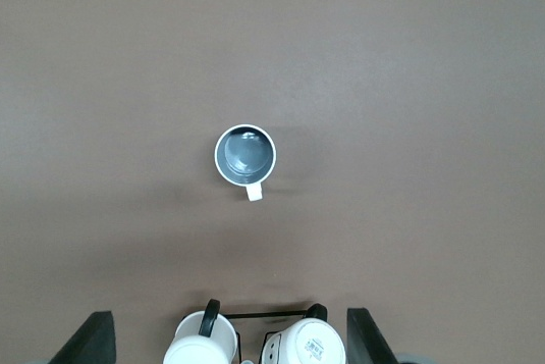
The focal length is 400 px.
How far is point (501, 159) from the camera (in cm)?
60.8
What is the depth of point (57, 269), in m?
0.65
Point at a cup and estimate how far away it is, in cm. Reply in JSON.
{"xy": [244, 153], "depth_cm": 61.0}
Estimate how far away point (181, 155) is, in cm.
62.1
